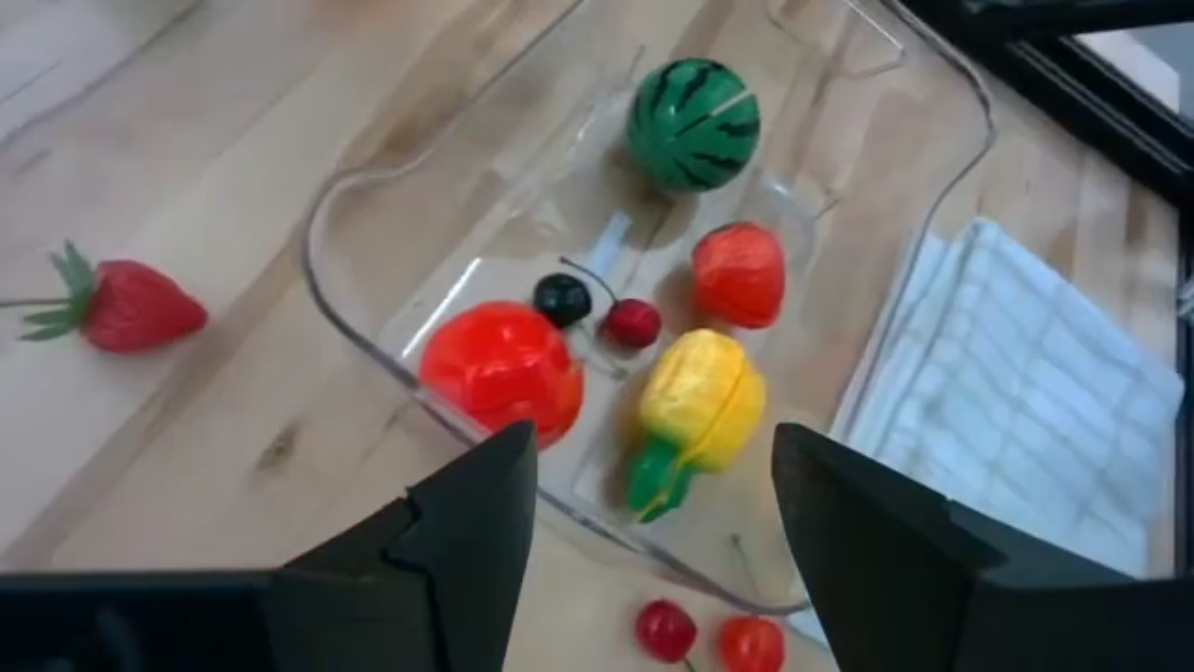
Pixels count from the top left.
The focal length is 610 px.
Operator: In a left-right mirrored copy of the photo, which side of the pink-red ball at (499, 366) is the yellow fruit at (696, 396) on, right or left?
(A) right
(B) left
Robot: (B)
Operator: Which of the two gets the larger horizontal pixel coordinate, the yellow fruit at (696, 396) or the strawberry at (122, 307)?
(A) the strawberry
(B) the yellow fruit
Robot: (B)
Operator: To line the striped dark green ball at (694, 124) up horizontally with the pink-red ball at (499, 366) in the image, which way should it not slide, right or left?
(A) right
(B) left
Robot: (A)
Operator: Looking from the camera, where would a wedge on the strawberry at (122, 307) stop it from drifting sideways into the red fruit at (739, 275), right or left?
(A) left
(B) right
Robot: (B)
